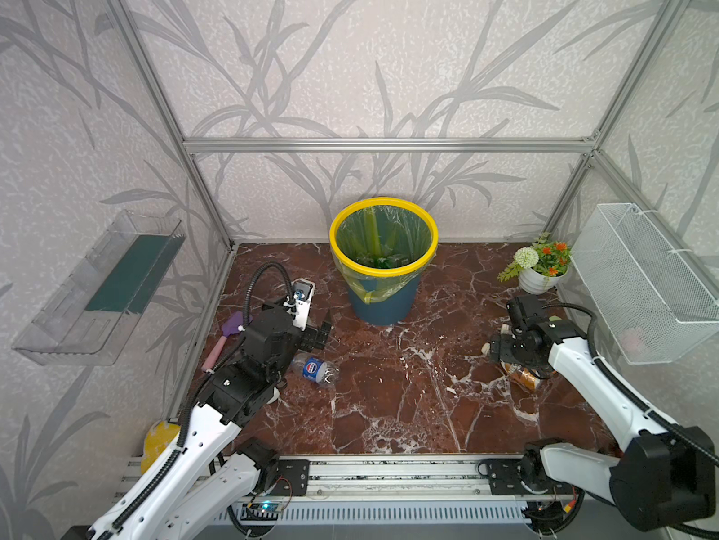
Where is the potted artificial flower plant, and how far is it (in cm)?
(537, 267), 99.9 cm
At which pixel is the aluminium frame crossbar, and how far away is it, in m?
(215, 143), 0.973 m
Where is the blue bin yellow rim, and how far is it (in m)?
(381, 246), 1.036 m
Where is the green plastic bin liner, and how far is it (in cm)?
(382, 236), 100.9 cm
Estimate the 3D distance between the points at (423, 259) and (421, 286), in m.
0.338
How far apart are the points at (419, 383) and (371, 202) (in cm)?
51.4
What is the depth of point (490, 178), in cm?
108.6
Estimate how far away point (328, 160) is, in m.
1.035
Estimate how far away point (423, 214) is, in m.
0.890
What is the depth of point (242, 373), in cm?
51.9
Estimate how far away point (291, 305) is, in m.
0.575
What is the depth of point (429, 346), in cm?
96.9
